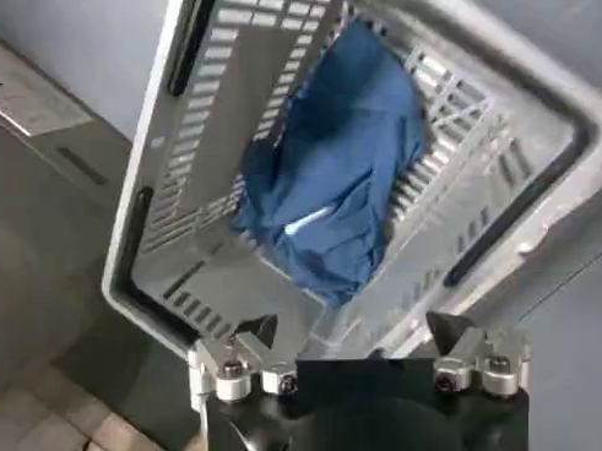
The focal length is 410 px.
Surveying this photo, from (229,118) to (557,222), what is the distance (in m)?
0.38

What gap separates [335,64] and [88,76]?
368 mm

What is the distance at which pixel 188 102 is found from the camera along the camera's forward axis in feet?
1.13

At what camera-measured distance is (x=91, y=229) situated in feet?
1.63

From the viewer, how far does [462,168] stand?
41.5cm

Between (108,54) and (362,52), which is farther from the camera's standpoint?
(108,54)

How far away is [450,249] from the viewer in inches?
13.31

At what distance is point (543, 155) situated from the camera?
0.26m

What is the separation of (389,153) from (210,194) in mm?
212

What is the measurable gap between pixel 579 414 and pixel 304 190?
49.5 cm

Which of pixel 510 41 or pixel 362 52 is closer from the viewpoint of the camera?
pixel 510 41

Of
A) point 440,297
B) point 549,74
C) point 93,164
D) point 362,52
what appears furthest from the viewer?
point 93,164

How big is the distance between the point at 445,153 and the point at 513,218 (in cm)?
19.9

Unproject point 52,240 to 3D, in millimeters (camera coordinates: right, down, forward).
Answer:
(-270, 17, 466)

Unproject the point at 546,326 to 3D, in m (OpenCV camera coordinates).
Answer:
(0.317, 0.131, 0.493)

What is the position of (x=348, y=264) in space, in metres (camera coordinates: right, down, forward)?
(0.062, 0.049, 0.513)

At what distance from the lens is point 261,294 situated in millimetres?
525

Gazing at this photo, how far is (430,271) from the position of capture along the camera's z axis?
0.36m

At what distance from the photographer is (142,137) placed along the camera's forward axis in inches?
13.12

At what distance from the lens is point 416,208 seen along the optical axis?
48.4 cm

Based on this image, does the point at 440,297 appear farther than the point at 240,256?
No

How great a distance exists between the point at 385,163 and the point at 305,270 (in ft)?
0.56

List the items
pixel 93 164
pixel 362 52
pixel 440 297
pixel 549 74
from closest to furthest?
pixel 549 74 < pixel 440 297 < pixel 362 52 < pixel 93 164
